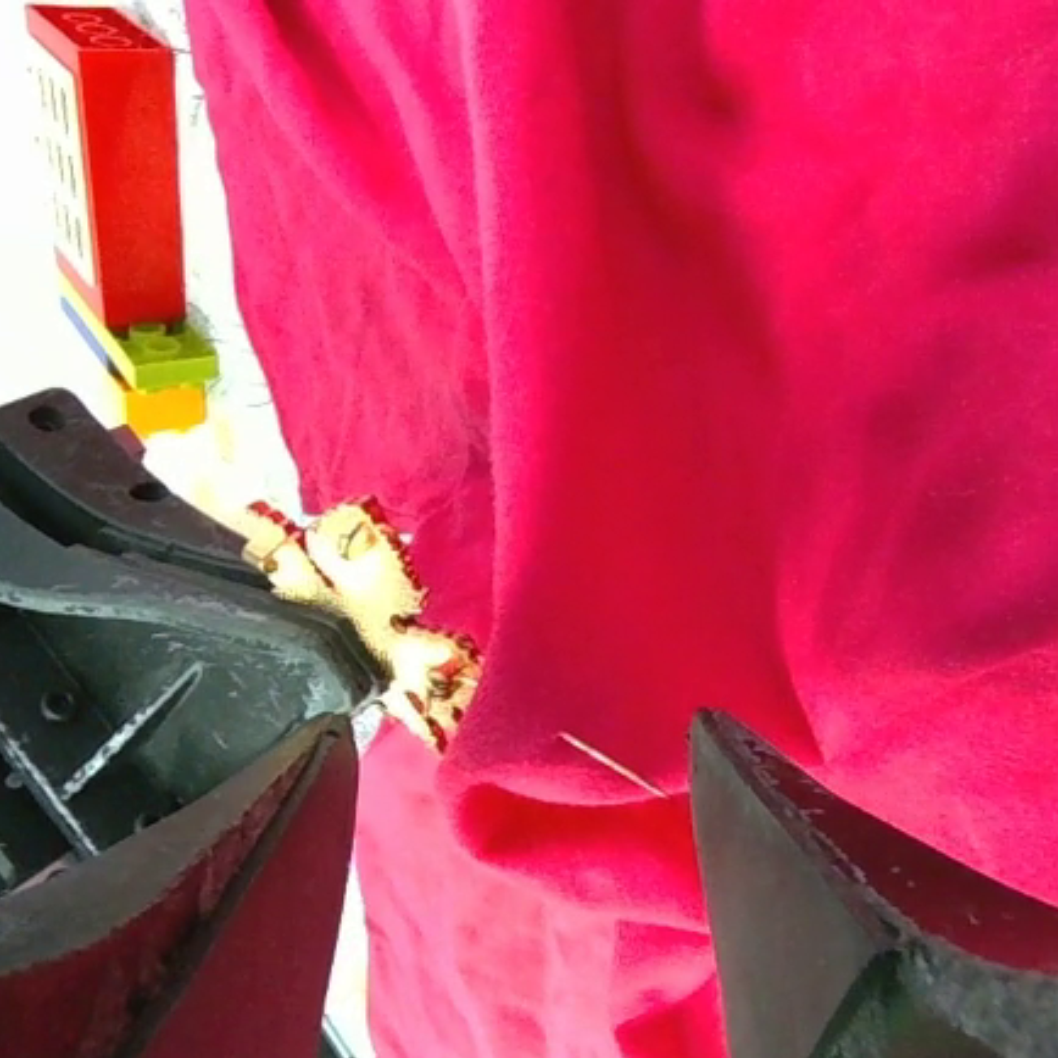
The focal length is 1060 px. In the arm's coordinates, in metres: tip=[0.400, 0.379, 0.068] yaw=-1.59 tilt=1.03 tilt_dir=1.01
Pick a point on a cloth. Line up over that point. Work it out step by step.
Cloth: pixel (915, 359)
Spot straight below the gripper: (666, 673)
Gap right in the image ≈ 0.016 m
Gap up in the image ≈ 0.047 m
Image right, in the arm's axes = (cos(yaw), sin(yaw)) = (cos(-1.59), sin(-1.59)) = (-0.019, -1.000)
Image up, in the arm's axes = (-sin(yaw), cos(yaw)) = (1.000, -0.019)
Move = gap right × image right + gap up × image up = 0.016 × (-0.019, -1.000) + 0.047 × (1.000, -0.019) = (0.047, -0.017) m
New position = tip + move = (0.400, 0.379) + (0.047, -0.017) = (0.447, 0.362) m
Distance to move = √(0.047² + (-0.017)²) = 0.050 m
Lined up before moving (within 0.02 m)? 0.050 ≥ 0.02, so no
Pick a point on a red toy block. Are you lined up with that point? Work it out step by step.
Red toy block: pixel (103, 62)
Spot straight below the gripper: (666, 673)
Gap right in the image ≈ -0.286 m
Gap up in the image ≈ 0.100 m
Image right, in the arm's axes = (cos(yaw), sin(yaw)) = (cos(-1.59), sin(-1.59)) = (-0.019, -1.000)
Image up, in the arm's axes = (-sin(yaw), cos(yaw)) = (1.000, -0.019)
Move = gap right × image right + gap up × image up = -0.286 × (-0.019, -1.000) + 0.100 × (1.000, -0.019) = (0.105, 0.284) m
New position = tip + move = (0.400, 0.379) + (0.105, 0.284) = (0.505, 0.663) m
Distance to move = √(0.105² + 0.284²) = 0.303 m
Lined up (within 0.02 m)? 0.303 ≥ 0.02, so no
